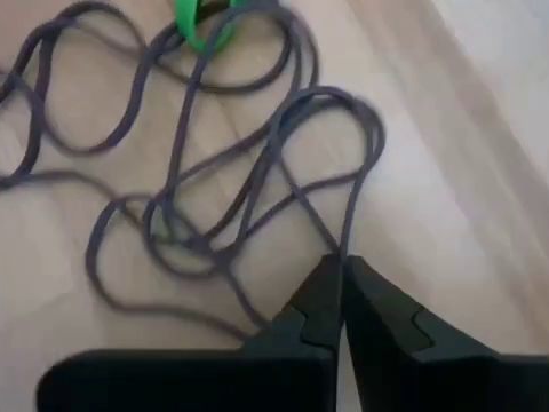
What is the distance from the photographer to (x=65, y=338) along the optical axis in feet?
0.412

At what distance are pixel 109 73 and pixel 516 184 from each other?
0.439 ft

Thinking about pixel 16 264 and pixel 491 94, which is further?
pixel 16 264

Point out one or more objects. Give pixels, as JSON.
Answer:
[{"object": "green band", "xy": [212, 23]}]

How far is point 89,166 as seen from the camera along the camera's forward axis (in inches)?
5.04

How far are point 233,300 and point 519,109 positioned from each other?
10.4 centimetres

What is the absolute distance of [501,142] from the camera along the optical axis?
0.104 metres

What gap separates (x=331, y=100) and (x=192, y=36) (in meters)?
0.048

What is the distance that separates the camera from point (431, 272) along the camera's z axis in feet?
0.345

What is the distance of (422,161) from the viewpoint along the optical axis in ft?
0.353

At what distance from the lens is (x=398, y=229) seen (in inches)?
4.24

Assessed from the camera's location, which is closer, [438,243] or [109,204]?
[438,243]

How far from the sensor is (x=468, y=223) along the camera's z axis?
0.342ft

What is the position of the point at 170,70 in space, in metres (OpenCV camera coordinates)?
(-0.033, -0.044, 0.125)

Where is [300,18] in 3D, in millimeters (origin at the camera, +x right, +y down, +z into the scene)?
(8, -60, 118)

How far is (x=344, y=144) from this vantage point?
0.369ft

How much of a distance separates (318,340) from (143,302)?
78 millimetres
